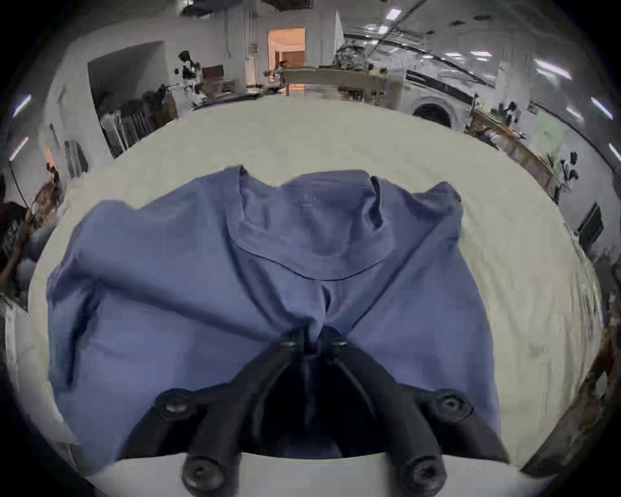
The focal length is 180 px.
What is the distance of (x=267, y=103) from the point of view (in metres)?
0.51

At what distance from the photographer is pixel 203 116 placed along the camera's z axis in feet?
1.43

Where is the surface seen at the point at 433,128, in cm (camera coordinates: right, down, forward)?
(47.8, -46.8, 51.0)

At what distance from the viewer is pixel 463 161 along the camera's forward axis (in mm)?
323

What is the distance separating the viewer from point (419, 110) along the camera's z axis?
95.1cm

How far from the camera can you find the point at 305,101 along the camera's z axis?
549 mm

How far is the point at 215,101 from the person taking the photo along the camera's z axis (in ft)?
1.77

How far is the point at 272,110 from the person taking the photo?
0.43 m

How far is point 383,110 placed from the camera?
584mm

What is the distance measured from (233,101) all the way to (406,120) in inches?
27.06

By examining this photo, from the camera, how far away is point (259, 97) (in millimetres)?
596

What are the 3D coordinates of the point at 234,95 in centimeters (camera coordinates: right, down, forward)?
(-32.3, -64.8, 55.7)

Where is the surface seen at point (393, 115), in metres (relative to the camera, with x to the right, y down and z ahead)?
(0.313, -0.510, 0.535)
